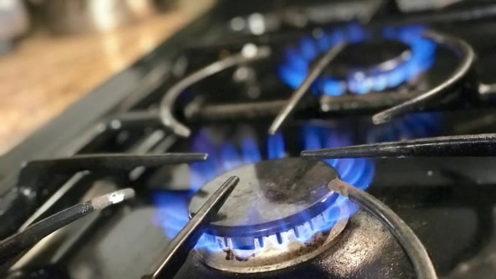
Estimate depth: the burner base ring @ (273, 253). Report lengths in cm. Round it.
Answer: 42 cm.
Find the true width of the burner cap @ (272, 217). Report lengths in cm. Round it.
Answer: 7 cm.
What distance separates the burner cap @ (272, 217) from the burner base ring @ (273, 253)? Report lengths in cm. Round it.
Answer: 2 cm.
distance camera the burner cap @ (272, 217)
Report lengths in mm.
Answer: 414 mm.
